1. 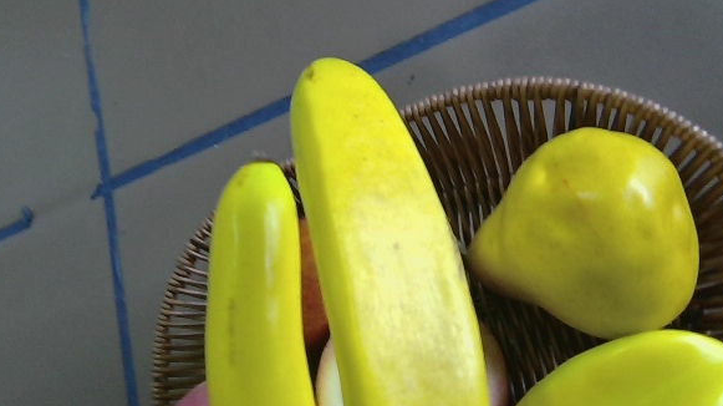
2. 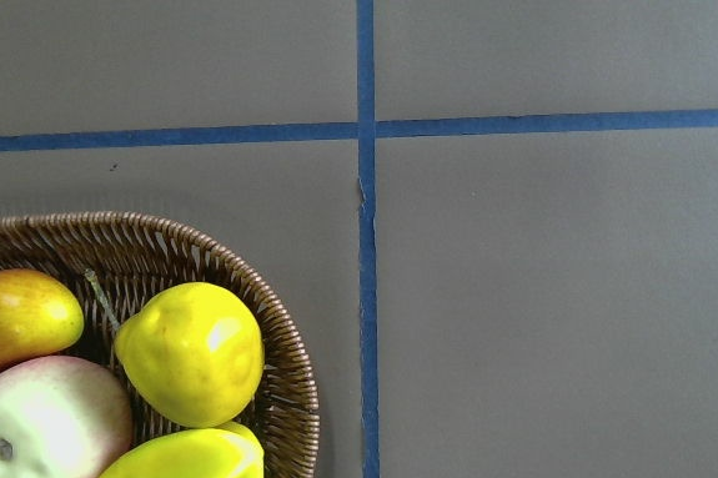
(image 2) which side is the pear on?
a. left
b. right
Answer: a
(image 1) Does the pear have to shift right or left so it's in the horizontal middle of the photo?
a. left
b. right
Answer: a
